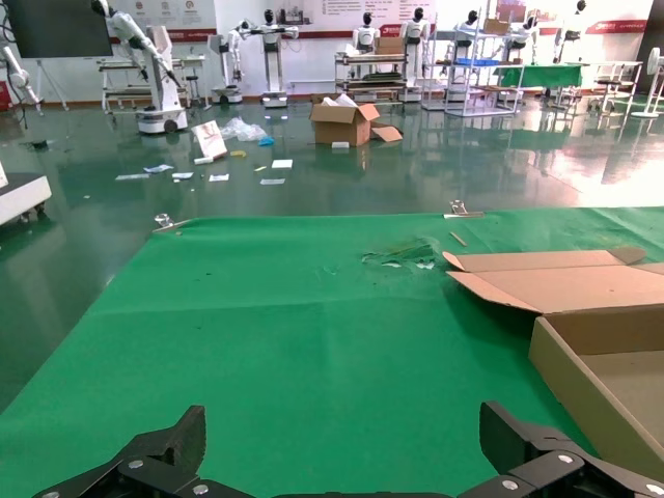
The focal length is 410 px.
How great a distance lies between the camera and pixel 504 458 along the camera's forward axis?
14.1cm

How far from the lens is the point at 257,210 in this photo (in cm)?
282.8

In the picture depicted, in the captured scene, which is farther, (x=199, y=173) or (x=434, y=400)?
(x=199, y=173)

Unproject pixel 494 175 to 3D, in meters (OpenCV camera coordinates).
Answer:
(1.336, -0.575, 3.281)

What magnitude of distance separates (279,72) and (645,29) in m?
4.85

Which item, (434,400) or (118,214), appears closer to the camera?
(434,400)

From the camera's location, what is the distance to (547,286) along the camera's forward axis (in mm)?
505

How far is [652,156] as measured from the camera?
3.70 meters

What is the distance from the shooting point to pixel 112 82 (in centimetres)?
539.9

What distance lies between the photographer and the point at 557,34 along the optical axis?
4.98 metres

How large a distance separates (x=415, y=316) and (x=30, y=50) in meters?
5.29

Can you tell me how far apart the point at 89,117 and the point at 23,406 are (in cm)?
606.6

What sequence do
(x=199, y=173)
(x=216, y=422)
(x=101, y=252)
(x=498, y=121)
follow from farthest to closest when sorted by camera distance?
(x=498, y=121), (x=199, y=173), (x=101, y=252), (x=216, y=422)

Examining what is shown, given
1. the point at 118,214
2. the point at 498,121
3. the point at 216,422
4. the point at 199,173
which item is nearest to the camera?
the point at 216,422

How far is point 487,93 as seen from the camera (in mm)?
5169

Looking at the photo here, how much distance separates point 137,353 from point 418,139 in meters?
4.20

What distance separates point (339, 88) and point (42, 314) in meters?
4.52

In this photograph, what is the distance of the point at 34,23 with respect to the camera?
13.204ft

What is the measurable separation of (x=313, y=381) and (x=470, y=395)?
0.479 ft

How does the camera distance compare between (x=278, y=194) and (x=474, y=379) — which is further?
(x=278, y=194)

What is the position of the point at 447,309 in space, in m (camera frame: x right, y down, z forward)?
(0.144, 0.076, 0.494)

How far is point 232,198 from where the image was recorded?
118.76 inches

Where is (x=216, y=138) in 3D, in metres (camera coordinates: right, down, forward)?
(-1.090, -1.048, 3.927)
